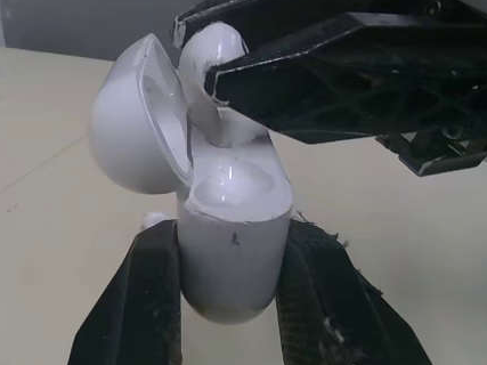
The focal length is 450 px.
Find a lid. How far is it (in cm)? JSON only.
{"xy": [139, 124], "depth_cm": 7.1}
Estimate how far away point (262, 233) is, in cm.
7.3
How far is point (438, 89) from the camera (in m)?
0.096
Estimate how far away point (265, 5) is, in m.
0.103
